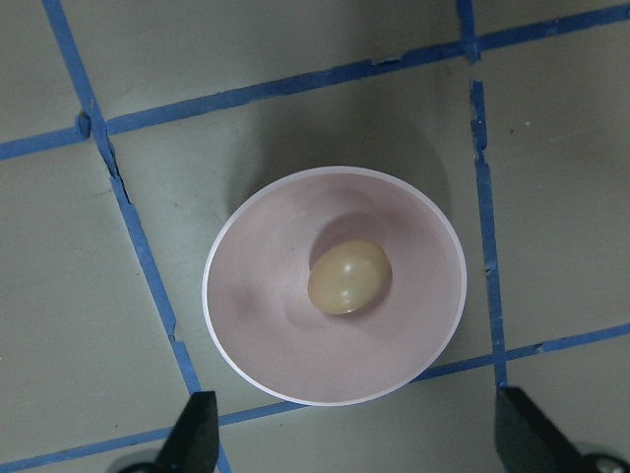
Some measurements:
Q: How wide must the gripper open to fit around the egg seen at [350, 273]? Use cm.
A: Looks like 5.6 centimeters.
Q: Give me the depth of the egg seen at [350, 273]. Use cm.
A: Around 29.0 centimeters.
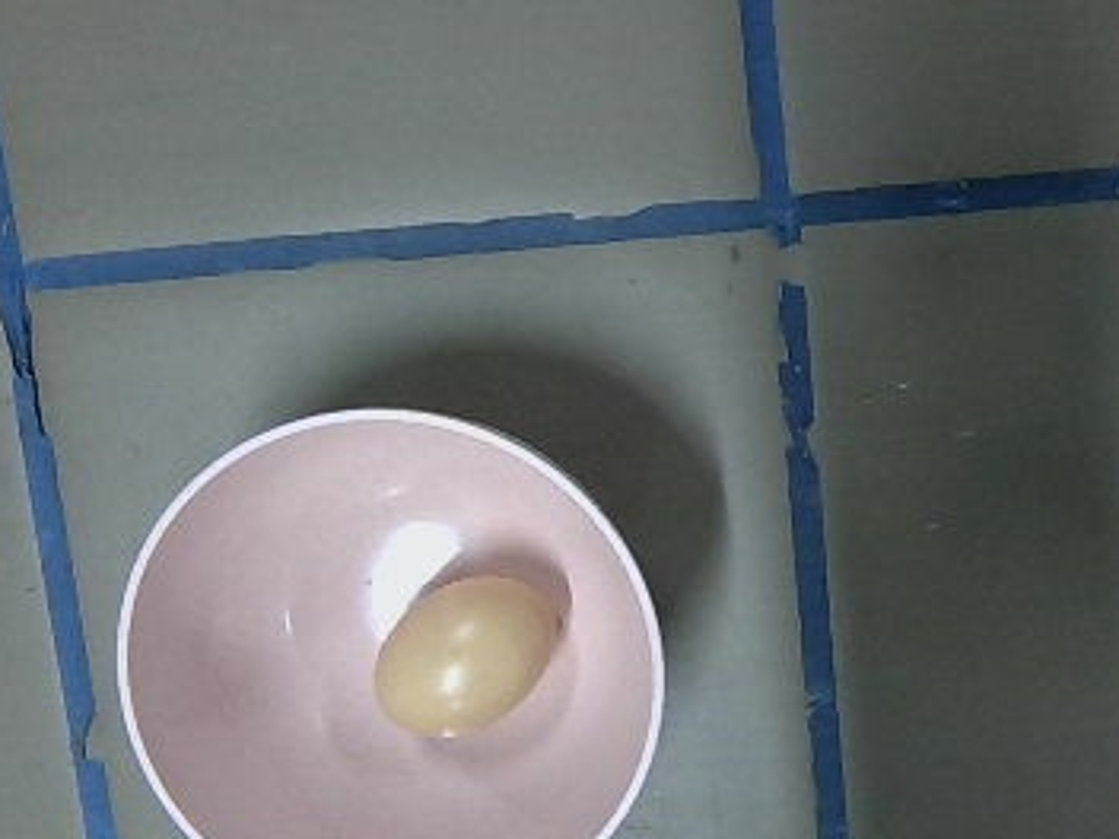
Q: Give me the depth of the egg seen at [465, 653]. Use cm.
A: Around 43.4 centimeters.
